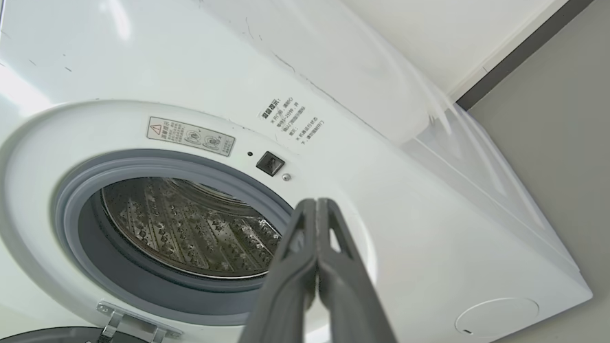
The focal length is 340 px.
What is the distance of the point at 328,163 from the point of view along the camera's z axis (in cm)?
31.2

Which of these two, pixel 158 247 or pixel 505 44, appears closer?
pixel 158 247

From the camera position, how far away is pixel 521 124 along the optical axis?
0.722 metres

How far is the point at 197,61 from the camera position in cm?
26.4

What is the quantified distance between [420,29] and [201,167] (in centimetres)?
66.2

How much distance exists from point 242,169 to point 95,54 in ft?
0.509

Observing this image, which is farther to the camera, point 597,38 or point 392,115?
point 597,38

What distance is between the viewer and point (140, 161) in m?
0.349

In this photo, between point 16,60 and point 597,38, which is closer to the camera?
point 16,60

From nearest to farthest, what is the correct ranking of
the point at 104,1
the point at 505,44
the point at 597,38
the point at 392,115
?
1. the point at 104,1
2. the point at 392,115
3. the point at 597,38
4. the point at 505,44

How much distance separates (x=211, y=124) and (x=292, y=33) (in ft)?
0.376

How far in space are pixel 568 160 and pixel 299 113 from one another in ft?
1.841

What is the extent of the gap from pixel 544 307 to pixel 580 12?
2.206 feet

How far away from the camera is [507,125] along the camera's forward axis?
75.4 cm

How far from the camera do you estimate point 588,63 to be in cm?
65.2

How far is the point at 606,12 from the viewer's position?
673 mm

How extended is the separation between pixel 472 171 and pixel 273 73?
29.8 centimetres

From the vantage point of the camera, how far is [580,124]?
1.977ft

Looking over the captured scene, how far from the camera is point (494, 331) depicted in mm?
482

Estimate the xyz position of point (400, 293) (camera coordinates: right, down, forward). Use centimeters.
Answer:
(12.3, 15.8, 43.0)

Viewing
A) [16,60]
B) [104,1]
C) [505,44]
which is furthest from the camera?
[505,44]

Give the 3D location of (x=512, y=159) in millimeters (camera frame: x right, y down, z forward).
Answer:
(432, -27, 698)

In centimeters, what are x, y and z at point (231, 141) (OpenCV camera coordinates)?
(-7.1, -2.9, 32.9)
